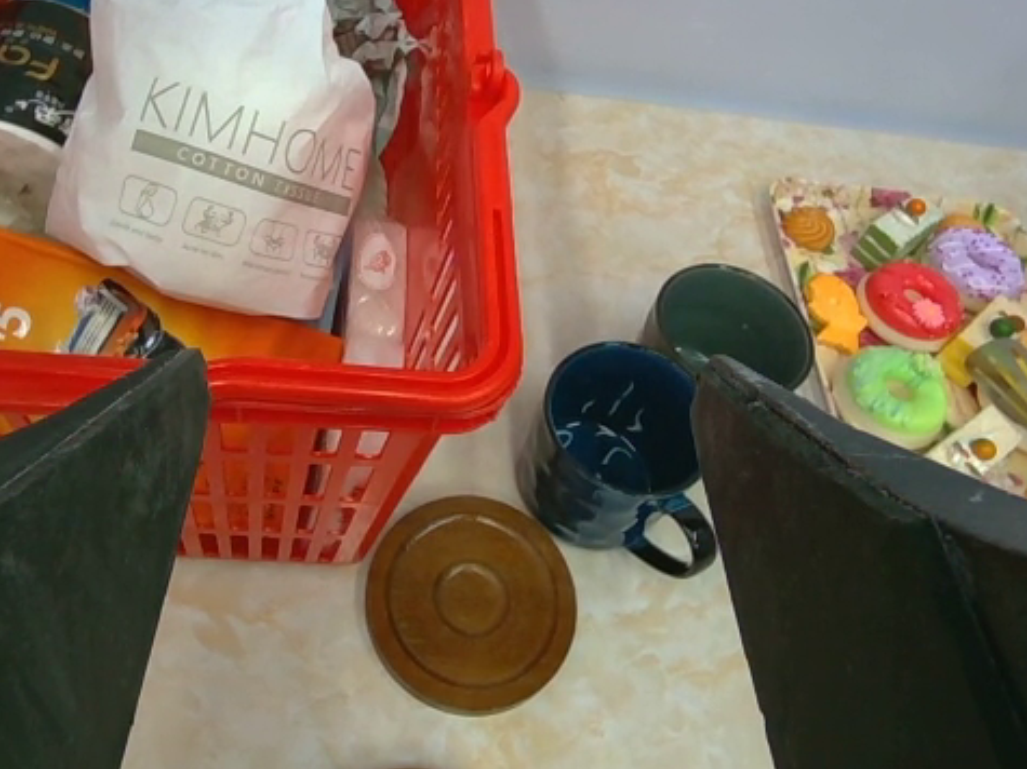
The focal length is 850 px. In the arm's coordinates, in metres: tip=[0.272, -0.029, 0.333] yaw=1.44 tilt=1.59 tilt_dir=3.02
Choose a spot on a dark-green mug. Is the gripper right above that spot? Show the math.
Dark-green mug: at (714, 309)
Going straight down, the gripper lands at: (351, 757)
Offset right in the image ≈ 0.195 m
Offset up in the image ≈ 0.230 m
Image right, in the arm's axes = (cos(yaw), sin(yaw)) = (cos(1.44), sin(1.44)) = (0.130, 0.991)
Image up, in the arm's axes = (-sin(yaw), cos(yaw)) = (-0.991, 0.130)
Move = offset right · image right + offset up · image up = 0.195 · (0.130, 0.991) + 0.230 · (-0.991, 0.130) = (-0.203, 0.223) m
Target = tip + move = (0.272, -0.029) + (-0.203, 0.223) = (0.069, 0.194) m
Length of the move = √((-0.203)² + 0.223²) = 0.302 m
Lined up (within 0.02 m)? 0.302 ≥ 0.02, so no
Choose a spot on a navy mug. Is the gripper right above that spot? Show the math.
Navy mug: at (593, 424)
Going straight down, the gripper lands at: (351, 757)
Offset right in the image ≈ 0.128 m
Offset up in the image ≈ 0.177 m
Image right, in the arm's axes = (cos(yaw), sin(yaw)) = (cos(1.44), sin(1.44)) = (0.130, 0.991)
Image up, in the arm's axes = (-sin(yaw), cos(yaw)) = (-0.991, 0.130)
Move = offset right · image right + offset up · image up = 0.128 · (0.130, 0.991) + 0.177 · (-0.991, 0.130) = (-0.159, 0.150) m
Target = tip + move = (0.272, -0.029) + (-0.159, 0.150) = (0.113, 0.121) m
Length of the move = √((-0.159)² + 0.150²) = 0.219 m
Lined up (within 0.02 m)? 0.219 ≥ 0.02, so no
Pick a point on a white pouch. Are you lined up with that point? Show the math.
White pouch: at (219, 143)
Going straight down, the gripper lands at: (351, 757)
Offset right in the image ≈ -0.077 m
Offset up in the image ≈ 0.172 m
Image right, in the arm's axes = (cos(yaw), sin(yaw)) = (cos(1.44), sin(1.44)) = (0.130, 0.991)
Image up, in the arm's axes = (-sin(yaw), cos(yaw)) = (-0.991, 0.130)
Move = offset right · image right + offset up · image up = -0.077 · (0.130, 0.991) + 0.172 · (-0.991, 0.130) = (-0.180, -0.054) m
Target = tip + move = (0.272, -0.029) + (-0.180, -0.054) = (0.092, -0.083) m
Length of the move = √((-0.180)² + (-0.054)²) = 0.188 m
Lined up (within 0.02 m)? 0.188 ≥ 0.02, so no
